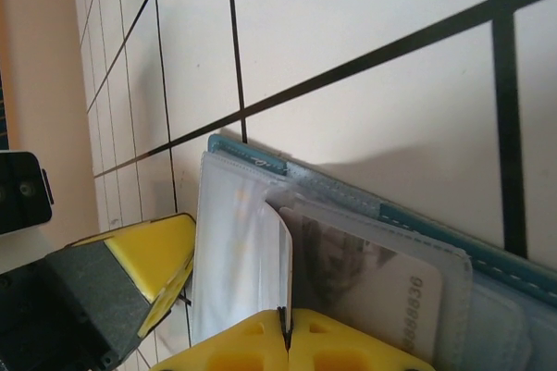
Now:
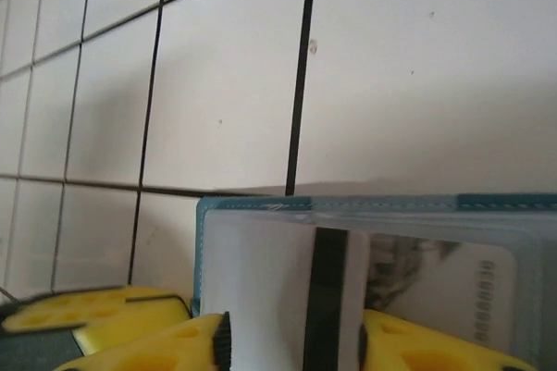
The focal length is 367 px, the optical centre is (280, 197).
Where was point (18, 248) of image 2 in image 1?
[125, 222]
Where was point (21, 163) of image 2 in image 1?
[115, 155]
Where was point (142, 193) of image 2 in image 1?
[172, 147]
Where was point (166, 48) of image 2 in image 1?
[163, 18]
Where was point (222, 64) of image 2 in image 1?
[191, 13]
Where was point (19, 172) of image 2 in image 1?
[116, 164]
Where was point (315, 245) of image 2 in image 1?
moved
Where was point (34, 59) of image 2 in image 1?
[107, 71]
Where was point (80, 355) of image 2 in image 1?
[113, 261]
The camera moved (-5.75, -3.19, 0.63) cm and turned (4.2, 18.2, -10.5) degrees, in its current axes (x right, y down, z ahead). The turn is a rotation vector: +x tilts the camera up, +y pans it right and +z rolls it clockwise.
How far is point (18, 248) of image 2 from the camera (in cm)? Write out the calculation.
Same point in image 1: (125, 222)
Lens distortion: small
Corrected for the turn = (125, 222) rotated by (-4.2, -18.2, 10.5) degrees = (-46, 210)
Disparity in x = -46 − 18 = -64 px
Pixels from centre = -46 − 280 = -326 px
Depth = (focal length × move right − pixels from centre × move ahead) ÷ disparity = (367 × (-5.75) − (-326) × 0.63) ÷ (-64) = (-2110.25 − (-205.38)) ÷ (-64) = -1904.87 ÷ (-64) = 29.8 cm
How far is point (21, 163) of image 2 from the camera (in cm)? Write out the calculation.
Same point in image 1: (115, 155)
Lens distortion: small
Corrected for the turn = (115, 155) rotated by (-4.2, -18.2, 10.5) degrees = (-40, 128)
Disparity in x = -40 − 21 = -61 px
Pixels from centre = -40 − 280 = -320 px
Depth = (focal length × move right − pixels from centre × move ahead) ÷ disparity = (367 × (-5.75) − (-320) × 0.63) ÷ (-61) = (-2110.25 − (-201.6)) ÷ (-61) = -1908.65 ÷ (-61) = 31.3 cm
